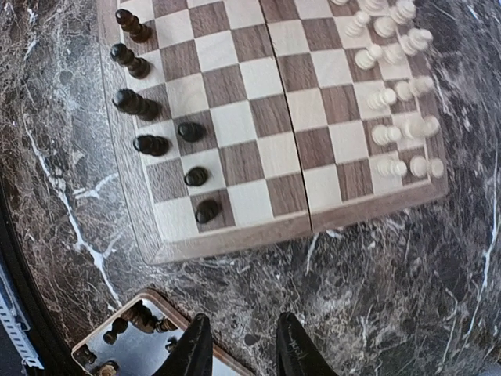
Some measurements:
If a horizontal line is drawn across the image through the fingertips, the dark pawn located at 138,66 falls above it.
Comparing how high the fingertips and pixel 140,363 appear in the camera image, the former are higher.
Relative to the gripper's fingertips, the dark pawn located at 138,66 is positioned 3.2 inches to the left, 3.7 inches up and 5.4 inches forward.
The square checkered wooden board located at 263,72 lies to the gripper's right.
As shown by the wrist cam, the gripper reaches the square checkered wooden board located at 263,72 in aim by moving up.
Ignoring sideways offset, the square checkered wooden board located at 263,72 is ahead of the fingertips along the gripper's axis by 5.9 inches.
